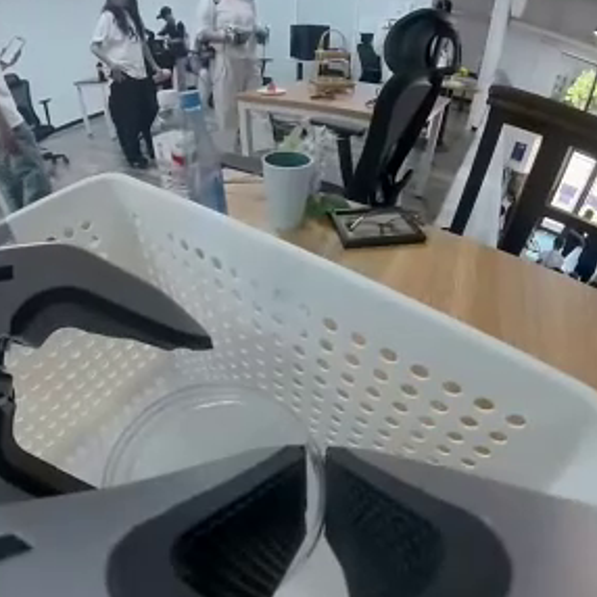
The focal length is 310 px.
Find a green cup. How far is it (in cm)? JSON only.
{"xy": [291, 188], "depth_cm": 49.5}
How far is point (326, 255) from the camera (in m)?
0.50
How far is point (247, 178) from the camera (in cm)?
72.4
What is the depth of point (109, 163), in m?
2.70
